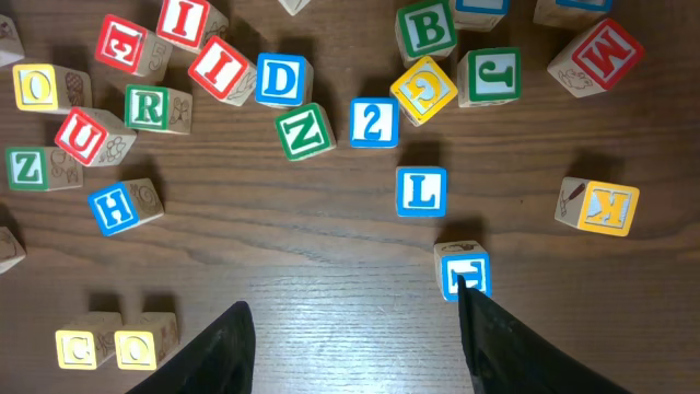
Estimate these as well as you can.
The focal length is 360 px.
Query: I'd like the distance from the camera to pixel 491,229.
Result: About 249 mm from the camera.
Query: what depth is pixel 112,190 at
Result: Its depth is about 238 mm.
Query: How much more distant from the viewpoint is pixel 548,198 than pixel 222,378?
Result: Depth difference is 169 mm.
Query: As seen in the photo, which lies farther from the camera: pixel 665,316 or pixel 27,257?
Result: Pixel 27,257 sits farther back.
